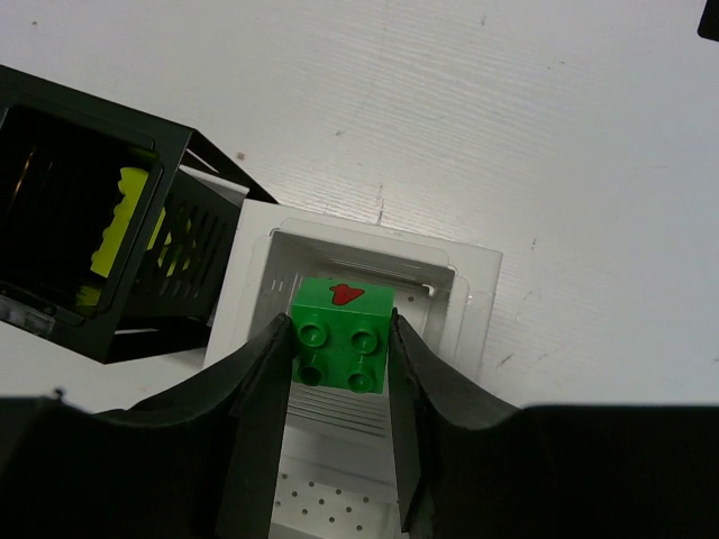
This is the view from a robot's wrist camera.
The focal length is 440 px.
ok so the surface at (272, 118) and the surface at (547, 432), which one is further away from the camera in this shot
the surface at (272, 118)
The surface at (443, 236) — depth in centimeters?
30.2cm
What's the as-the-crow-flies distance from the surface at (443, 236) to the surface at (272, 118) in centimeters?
15.1cm
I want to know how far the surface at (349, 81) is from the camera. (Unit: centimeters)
31.8cm
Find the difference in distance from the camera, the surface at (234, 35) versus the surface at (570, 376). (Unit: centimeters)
4.4cm
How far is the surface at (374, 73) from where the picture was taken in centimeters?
31.6cm
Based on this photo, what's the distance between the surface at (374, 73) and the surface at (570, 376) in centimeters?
24.9cm
